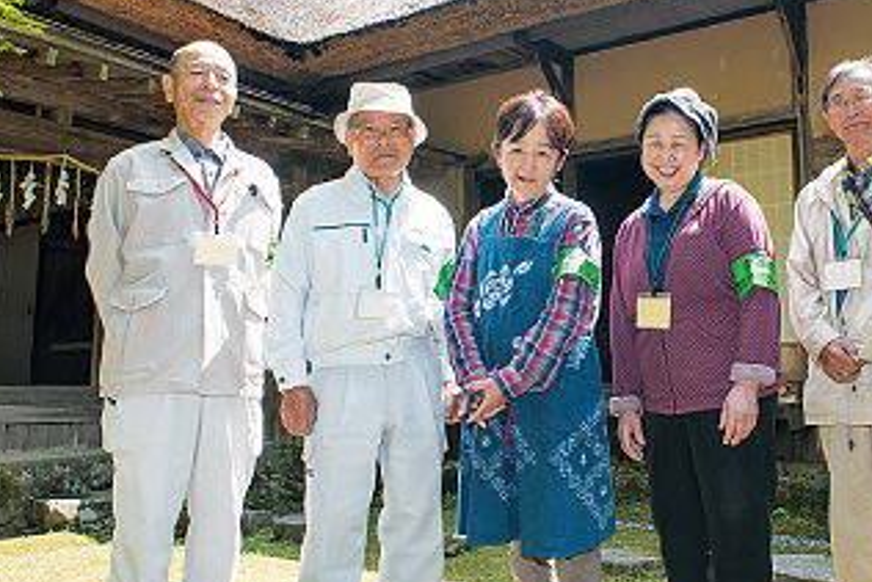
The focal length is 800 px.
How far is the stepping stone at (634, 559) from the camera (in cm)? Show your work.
Edges: (601, 561), (660, 561)
Physical span ~ 32.4 cm
Apparent span = 660 - 601 = 59 px
Distance = focal length * physical span / apparent span = 800 * 32.4 / 59 = 439.3 cm
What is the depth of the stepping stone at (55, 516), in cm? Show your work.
Edges: (27, 515), (80, 512)
Physical span ~ 37.1 cm
Apparent span = sqrt((80 - 27)**2 + (515 - 512)**2) = 53 px
Distance = focal length * physical span / apparent span = 800 * 37.1 / 53 = 560.0 cm
